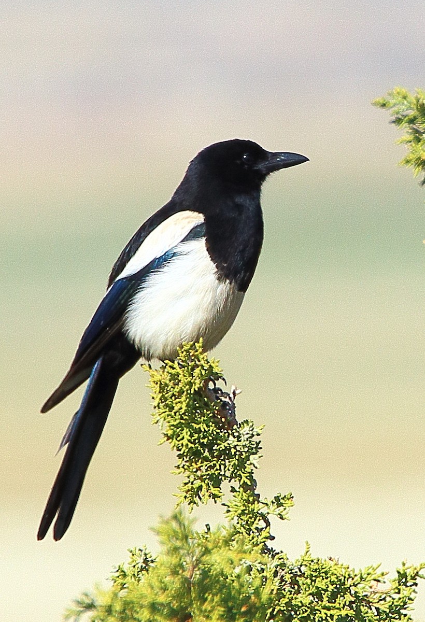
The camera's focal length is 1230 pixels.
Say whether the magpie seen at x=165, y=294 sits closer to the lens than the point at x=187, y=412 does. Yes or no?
No
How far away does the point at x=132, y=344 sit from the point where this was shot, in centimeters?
113.8 cm
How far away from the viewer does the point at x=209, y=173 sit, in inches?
46.5 in
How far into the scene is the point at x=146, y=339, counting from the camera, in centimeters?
112.1 cm
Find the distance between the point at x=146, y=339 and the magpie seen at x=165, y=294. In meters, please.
0.044 m
